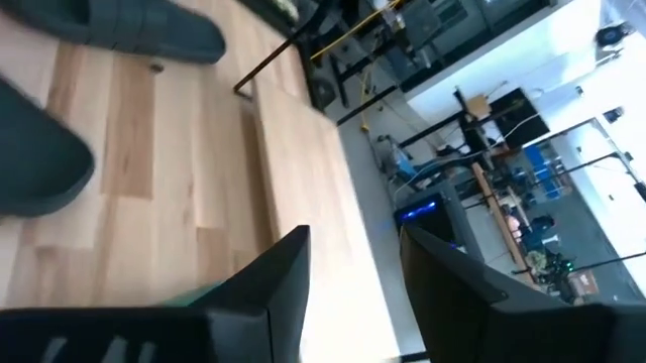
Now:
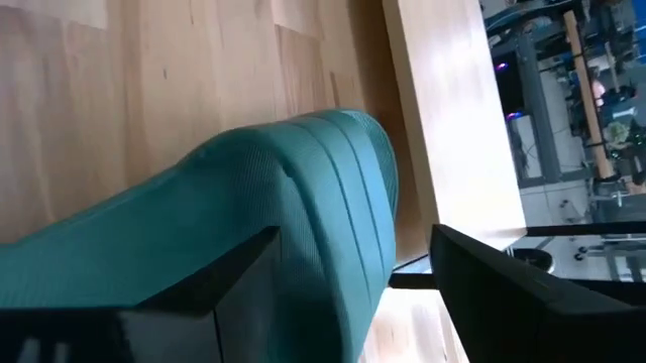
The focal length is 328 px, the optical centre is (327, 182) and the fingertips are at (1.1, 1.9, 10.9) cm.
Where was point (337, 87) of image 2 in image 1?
[238, 261]
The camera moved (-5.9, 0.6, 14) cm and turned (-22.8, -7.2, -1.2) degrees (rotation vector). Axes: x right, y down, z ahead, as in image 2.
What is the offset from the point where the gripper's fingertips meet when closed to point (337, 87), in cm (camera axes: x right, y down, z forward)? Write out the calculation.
Same point in image 1: (238, 261)
Lens distortion: small
Without the rotation = (238, 261) rotated by (22.8, 7.2, 1.2) degrees = (282, 127)
Disparity in x = 282 - 337 = -55 px
Pixels from centre = 282 - 327 = -45 px
Depth = (focal length × move right - pixels from centre × move ahead) / disparity = (328 × (-5.9) - (-45) × 14) / (-55) = (-1935.2 - (-630)) / (-55) = -1305.2 / (-55) = 23.7 cm
Right of the camera = (x - centre x) × depth / focal length = (337 - 327) × 23.7 / 328 = 0.7 cm
Down from the camera = (y - centre y) × depth / focal length = (87 - 182) × 23.7 / 328 = -6.9 cm
Offset = (right, down, depth) - fingertips = (0.7, -6.9, 23.7) - (1.1, 1.9, 10.9) = (-0.4, -8.8, 12.8) cm
Between the fingers? no
